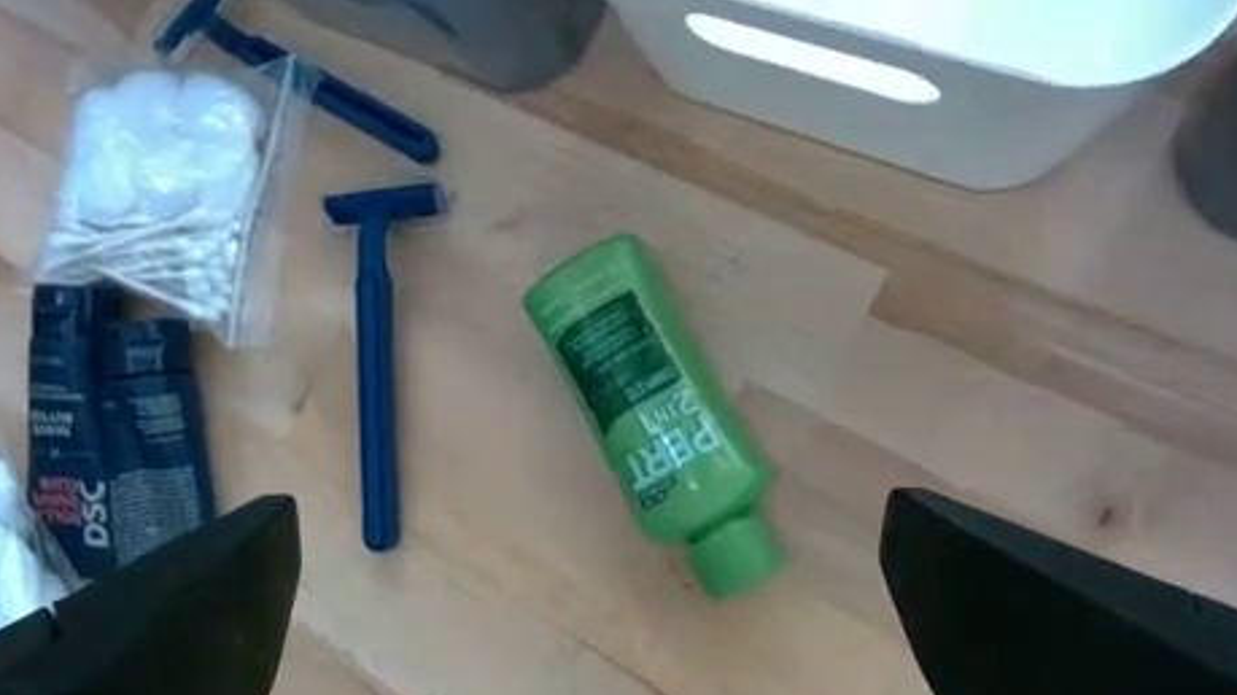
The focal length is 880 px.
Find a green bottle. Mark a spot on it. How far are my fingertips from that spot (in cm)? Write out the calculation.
Where the fingertips would meet: pixel (614, 540), depth ≈ 10.9 cm
Green bottle: pixel (680, 448), depth ≈ 22.5 cm
Forward = object depth − fingertip depth = 22.5 − 10.9 = 11.6 cm
Right of the fingertips ≈ 2.8 cm
Down from the fingertips ≈ -0.4 cm
Distance = √(forward² + right² + down²) = √(11.6² + 2.8² + (-0.4)²) = 11.9 cm
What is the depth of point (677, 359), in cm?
22.9
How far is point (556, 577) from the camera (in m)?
0.259
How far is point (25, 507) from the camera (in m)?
0.303
